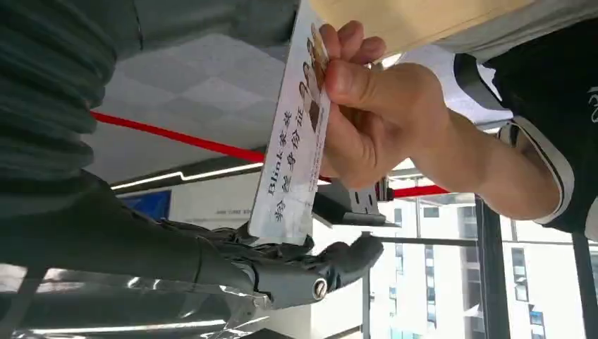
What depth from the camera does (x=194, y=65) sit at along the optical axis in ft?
7.091

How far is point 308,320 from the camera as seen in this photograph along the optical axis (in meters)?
3.191

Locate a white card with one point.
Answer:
(293, 135)

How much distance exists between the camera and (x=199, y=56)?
2.035 meters
